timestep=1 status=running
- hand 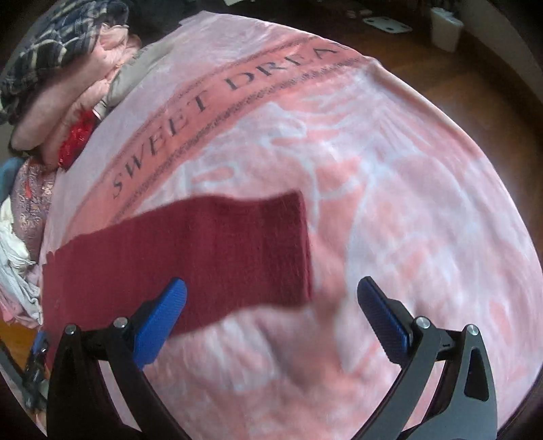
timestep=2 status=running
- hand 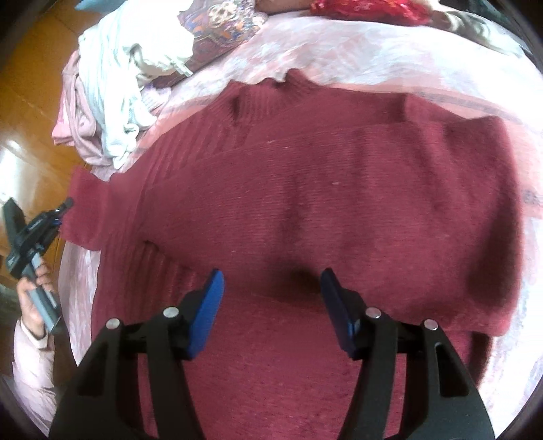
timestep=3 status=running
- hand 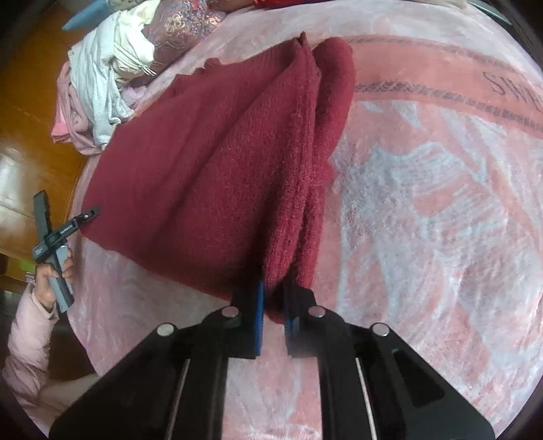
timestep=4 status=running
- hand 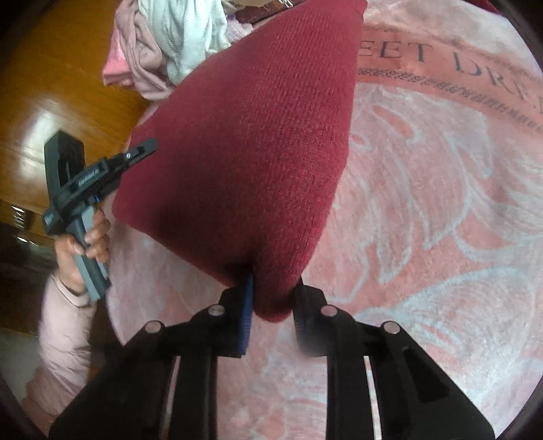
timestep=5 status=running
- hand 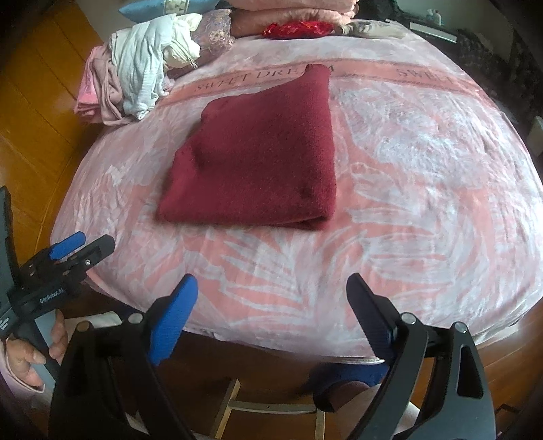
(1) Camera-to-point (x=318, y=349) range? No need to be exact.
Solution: about 20 cm
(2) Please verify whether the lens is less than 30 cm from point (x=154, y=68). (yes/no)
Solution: no
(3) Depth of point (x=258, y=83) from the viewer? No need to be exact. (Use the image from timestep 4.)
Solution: about 11 cm
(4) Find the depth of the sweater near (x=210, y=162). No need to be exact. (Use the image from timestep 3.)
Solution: about 16 cm
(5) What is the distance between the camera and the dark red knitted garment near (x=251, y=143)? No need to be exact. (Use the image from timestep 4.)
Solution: about 11 cm
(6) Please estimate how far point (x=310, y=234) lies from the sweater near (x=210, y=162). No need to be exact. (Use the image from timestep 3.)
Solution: about 10 cm
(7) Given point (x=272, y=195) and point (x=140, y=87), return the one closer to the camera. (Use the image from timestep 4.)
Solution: point (x=272, y=195)
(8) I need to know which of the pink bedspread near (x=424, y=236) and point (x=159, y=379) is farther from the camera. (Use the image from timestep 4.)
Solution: the pink bedspread near (x=424, y=236)
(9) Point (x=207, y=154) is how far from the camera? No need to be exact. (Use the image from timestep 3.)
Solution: about 18 cm
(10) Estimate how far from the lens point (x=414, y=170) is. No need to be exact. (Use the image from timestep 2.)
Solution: about 12 cm
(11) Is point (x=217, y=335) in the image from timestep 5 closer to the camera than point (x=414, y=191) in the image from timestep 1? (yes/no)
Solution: no
